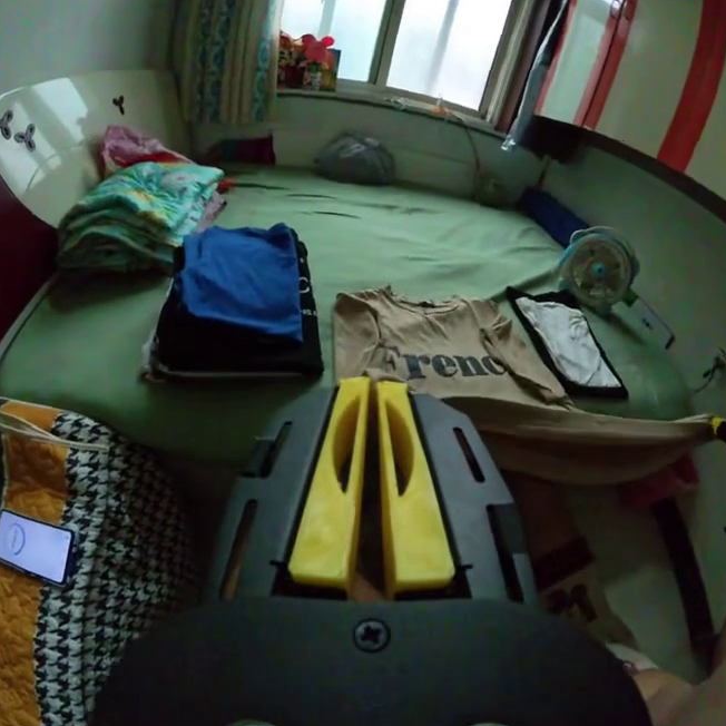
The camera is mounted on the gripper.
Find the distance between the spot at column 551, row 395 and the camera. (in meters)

around 0.713 m

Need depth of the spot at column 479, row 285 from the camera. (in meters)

around 1.036 m

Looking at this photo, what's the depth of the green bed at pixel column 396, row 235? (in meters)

around 1.219 m

